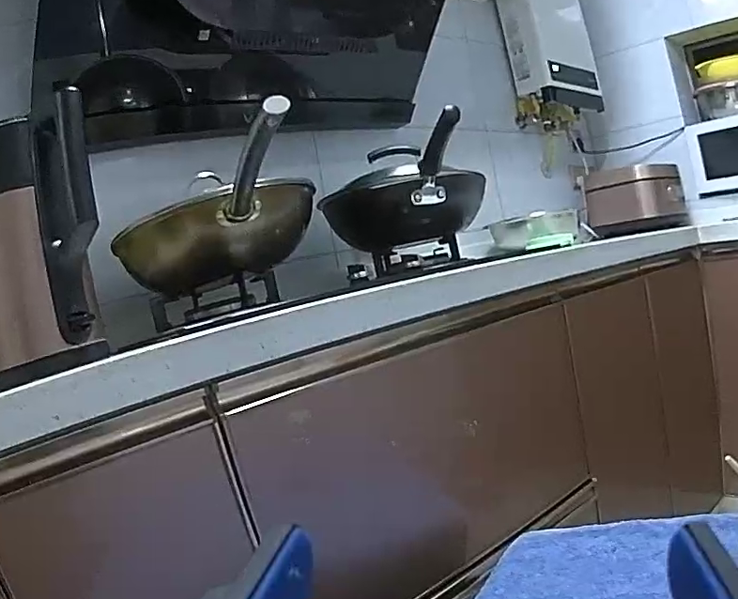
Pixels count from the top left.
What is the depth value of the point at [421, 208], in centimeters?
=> 97.2 centimeters
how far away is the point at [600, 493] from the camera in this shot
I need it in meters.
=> 0.880 meters
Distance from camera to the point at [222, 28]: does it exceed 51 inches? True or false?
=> false
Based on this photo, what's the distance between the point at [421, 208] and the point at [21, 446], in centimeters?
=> 72.9 centimeters
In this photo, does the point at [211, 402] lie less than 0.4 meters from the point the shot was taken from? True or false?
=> false
